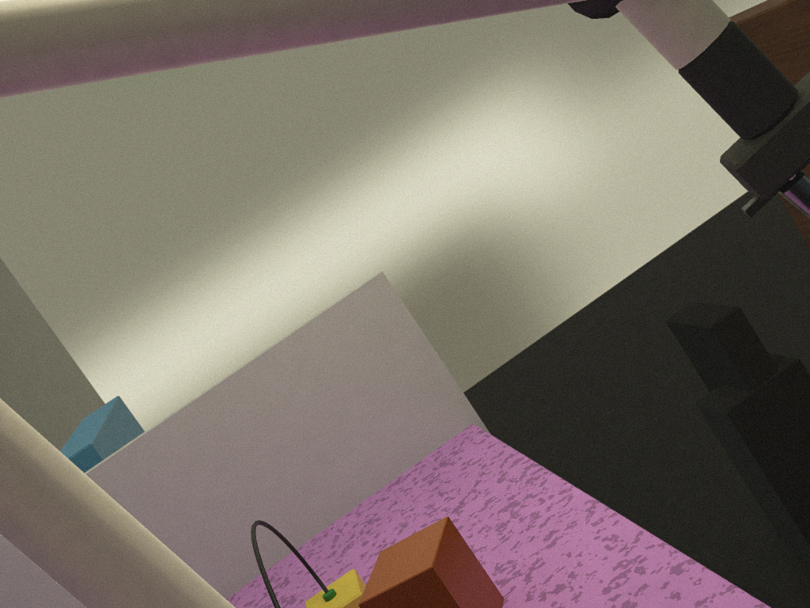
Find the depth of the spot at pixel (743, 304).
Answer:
Approximately 401 centimeters.
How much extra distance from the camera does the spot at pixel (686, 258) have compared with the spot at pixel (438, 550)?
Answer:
Estimated 424 centimeters.
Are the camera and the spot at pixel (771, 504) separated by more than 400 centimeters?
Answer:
No
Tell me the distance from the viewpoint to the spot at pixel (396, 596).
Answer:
Around 79 centimeters.
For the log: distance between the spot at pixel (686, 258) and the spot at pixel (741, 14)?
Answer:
305 centimeters
